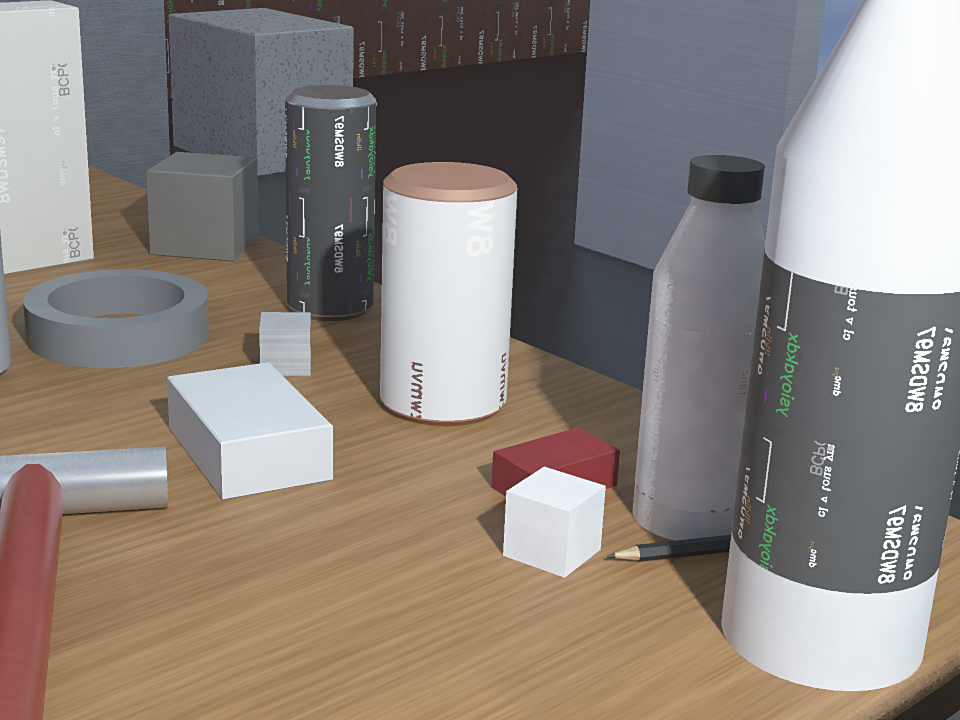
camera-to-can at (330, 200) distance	82.2cm
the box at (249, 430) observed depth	63.0cm
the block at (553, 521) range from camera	57.0cm
